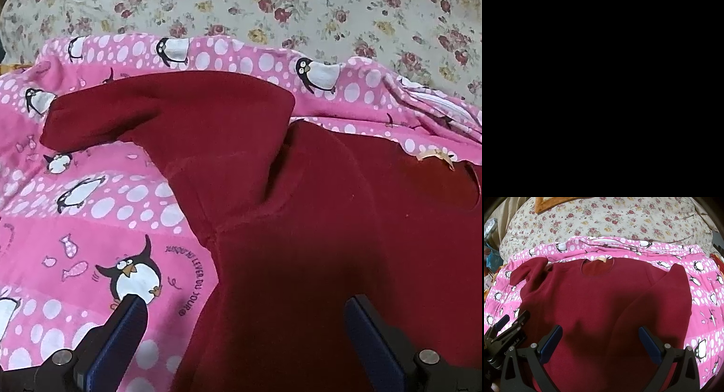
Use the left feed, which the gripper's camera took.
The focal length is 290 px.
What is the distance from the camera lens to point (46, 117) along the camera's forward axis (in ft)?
1.059

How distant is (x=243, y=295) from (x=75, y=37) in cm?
48.5

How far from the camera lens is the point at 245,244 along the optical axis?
0.503 ft

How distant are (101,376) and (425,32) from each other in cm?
46.5

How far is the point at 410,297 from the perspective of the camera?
13.7 centimetres

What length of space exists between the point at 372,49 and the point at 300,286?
0.318 m

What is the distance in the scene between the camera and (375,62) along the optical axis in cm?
28.4

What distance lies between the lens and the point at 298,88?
314mm

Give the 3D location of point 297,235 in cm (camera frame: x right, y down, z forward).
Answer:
(3.3, 2.3, 16.7)

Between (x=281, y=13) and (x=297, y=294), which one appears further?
(x=281, y=13)

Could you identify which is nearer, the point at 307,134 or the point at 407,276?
the point at 407,276

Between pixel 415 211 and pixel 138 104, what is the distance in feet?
1.017

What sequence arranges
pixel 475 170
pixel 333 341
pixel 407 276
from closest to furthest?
pixel 333 341, pixel 407 276, pixel 475 170

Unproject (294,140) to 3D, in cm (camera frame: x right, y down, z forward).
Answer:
(5.0, -5.2, 26.3)

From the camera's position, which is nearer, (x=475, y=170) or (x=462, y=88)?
(x=475, y=170)

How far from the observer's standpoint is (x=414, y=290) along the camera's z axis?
0.461ft

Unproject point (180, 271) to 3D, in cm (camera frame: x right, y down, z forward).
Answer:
(-3.7, 4.5, 16.8)

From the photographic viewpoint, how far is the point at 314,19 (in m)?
0.317

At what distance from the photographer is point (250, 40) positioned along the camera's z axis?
339 millimetres

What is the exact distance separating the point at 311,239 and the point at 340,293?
0.039 meters

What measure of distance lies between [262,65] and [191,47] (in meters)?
0.095

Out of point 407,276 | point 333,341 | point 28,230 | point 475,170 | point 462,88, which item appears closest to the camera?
point 333,341

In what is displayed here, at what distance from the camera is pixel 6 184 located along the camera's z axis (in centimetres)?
25.9
